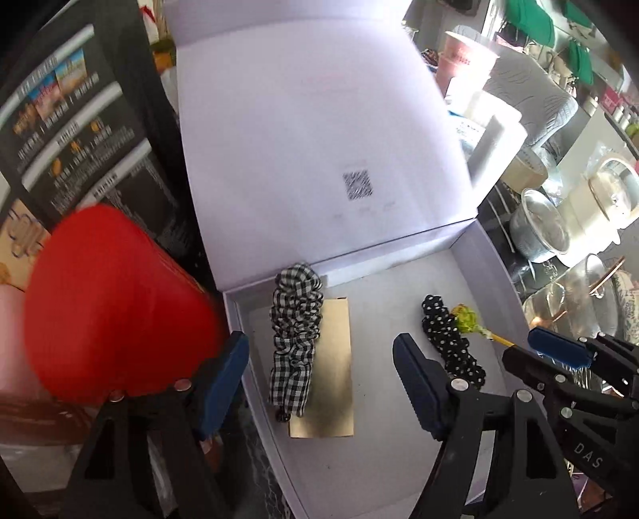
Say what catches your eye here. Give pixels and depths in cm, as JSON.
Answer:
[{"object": "checked scrunchie", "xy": [296, 339], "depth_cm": 14.1}]

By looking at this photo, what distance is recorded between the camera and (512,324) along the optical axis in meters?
0.164

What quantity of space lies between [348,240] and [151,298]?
4.95 inches

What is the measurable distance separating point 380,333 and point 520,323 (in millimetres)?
130

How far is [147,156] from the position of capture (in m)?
0.122

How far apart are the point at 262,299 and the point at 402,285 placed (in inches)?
4.94

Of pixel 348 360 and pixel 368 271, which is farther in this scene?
pixel 368 271

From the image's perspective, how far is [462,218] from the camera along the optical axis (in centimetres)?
18.1

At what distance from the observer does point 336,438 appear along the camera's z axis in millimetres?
165

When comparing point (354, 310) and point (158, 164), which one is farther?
point (354, 310)

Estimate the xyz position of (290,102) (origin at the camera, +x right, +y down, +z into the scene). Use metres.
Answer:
(-0.020, -0.120, 0.145)

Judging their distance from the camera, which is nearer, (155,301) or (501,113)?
(155,301)

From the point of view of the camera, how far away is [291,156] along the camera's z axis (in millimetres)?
151

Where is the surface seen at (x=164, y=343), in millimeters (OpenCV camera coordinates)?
(-73, 35, 95)

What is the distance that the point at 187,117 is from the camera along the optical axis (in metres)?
0.134

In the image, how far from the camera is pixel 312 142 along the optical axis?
0.498 ft

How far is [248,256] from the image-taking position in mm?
156

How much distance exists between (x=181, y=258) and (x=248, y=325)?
0.086 meters
